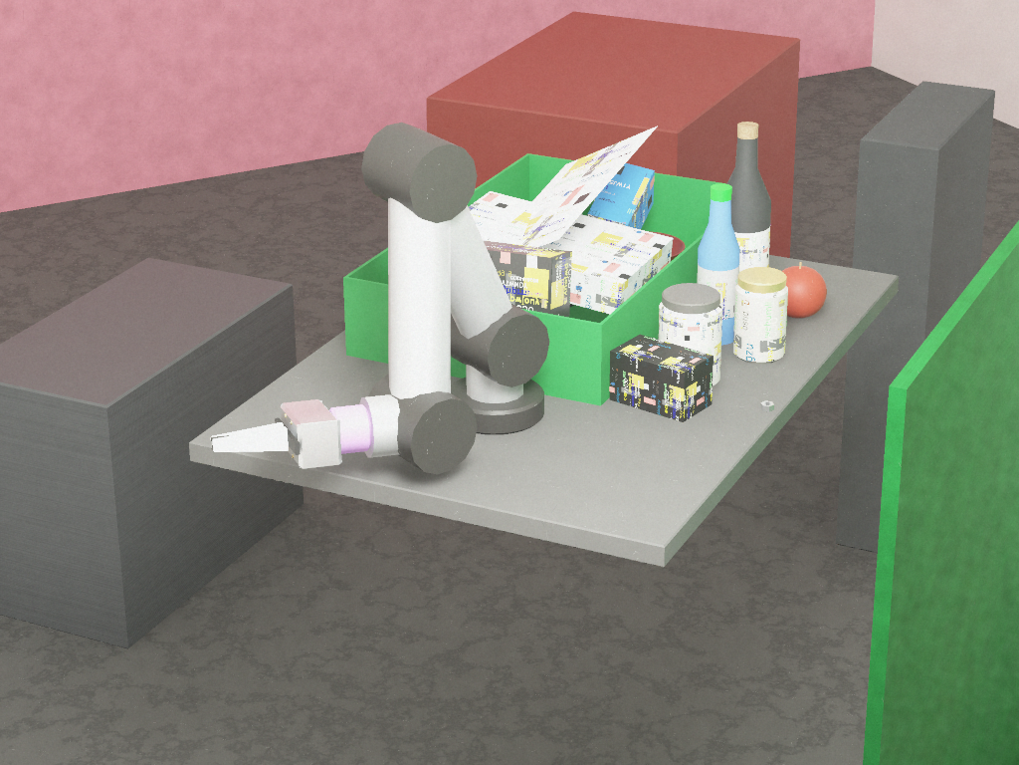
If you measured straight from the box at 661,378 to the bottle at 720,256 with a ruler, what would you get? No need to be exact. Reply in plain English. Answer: The estimated distance from the bottle at 720,256 to the box at 661,378 is 1ft.
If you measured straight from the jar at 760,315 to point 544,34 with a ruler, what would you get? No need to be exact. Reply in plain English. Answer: The estimated distance from point 544,34 to the jar at 760,315 is 7ft.
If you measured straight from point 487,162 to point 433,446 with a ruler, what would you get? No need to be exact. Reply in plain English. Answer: The estimated distance from point 433,446 to point 487,162 is 7ft.
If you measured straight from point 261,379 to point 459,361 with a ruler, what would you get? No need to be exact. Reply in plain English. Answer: The estimated distance from point 459,361 to point 261,379 is 5ft.
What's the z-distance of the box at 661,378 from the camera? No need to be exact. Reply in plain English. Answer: Relative to the camera, the box at 661,378 sits at a depth of 10ft.
